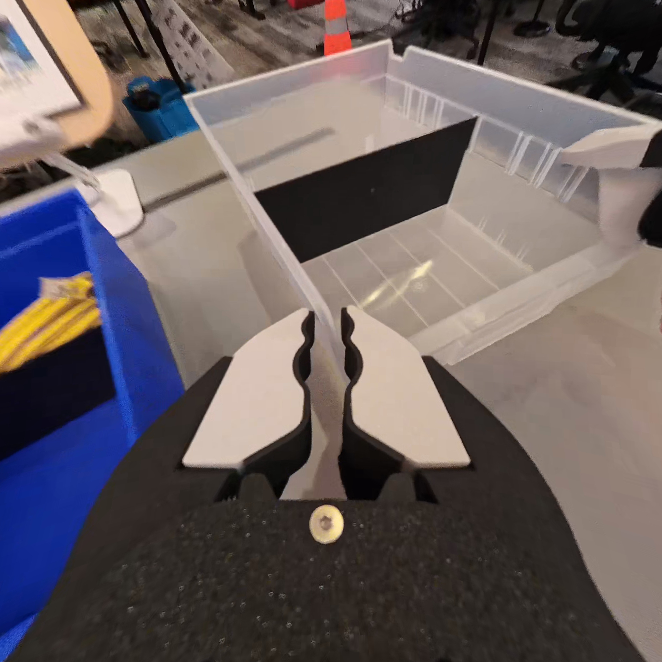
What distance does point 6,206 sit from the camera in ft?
1.399

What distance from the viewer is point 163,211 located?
0.383 meters

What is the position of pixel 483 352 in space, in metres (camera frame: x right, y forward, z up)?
(0.130, 0.237, -0.018)

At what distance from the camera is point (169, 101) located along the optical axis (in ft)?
5.024

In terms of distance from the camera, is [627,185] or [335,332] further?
[627,185]

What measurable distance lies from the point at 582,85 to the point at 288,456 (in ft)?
7.553

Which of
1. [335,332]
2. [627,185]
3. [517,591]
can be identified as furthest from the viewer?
[627,185]

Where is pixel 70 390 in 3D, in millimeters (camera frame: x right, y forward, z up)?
(-202, 215, -46)

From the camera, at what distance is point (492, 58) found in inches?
78.32

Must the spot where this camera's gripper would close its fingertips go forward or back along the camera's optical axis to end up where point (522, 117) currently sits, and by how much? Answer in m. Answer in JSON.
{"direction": "forward", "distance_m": 0.054}

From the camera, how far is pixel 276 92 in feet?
0.854

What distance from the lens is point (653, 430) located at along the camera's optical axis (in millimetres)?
196

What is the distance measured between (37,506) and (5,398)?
0.090 m

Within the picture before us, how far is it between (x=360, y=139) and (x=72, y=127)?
0.285 meters

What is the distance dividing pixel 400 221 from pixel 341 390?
172 millimetres

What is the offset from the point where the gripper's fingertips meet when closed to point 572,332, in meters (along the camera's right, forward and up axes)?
(0.208, 0.095, -0.011)

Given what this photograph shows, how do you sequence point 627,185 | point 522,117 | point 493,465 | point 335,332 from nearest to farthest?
point 493,465, point 335,332, point 627,185, point 522,117

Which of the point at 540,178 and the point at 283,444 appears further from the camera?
the point at 540,178

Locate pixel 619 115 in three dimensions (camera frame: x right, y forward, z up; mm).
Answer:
(161, 155, 120)

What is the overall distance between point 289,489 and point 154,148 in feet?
1.868

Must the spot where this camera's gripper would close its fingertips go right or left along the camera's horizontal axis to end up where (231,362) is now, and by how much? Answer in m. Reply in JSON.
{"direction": "left", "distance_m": 0.032}

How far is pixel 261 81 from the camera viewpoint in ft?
0.816

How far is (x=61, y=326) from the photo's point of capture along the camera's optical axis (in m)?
0.193

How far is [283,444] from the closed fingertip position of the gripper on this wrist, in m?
0.085

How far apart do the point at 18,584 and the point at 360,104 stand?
493mm

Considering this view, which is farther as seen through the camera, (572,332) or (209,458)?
(572,332)

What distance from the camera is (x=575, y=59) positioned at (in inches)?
70.48
